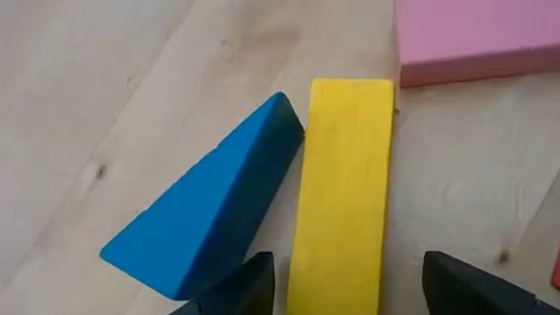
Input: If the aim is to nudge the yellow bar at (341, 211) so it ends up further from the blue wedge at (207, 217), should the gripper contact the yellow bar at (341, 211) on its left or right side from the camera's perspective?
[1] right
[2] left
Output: [2] left
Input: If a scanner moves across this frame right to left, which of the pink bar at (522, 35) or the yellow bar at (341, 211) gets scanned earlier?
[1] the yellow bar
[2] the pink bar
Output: [2] the pink bar
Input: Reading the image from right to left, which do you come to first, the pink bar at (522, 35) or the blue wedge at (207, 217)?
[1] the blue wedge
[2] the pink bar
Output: [2] the pink bar
